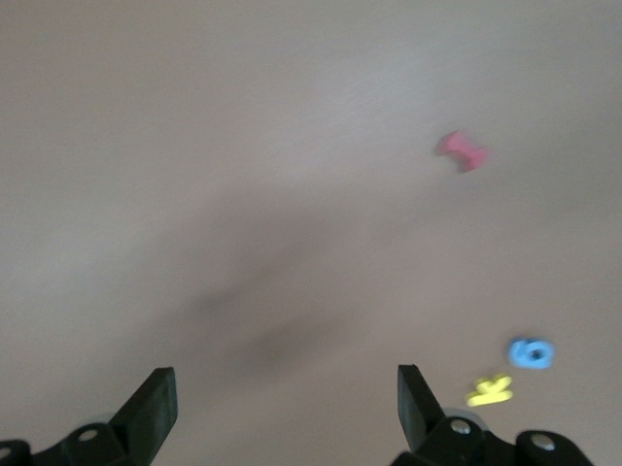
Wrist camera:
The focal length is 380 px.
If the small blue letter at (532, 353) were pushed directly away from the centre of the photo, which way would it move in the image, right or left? Right.
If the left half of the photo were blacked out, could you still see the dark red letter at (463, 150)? Yes.
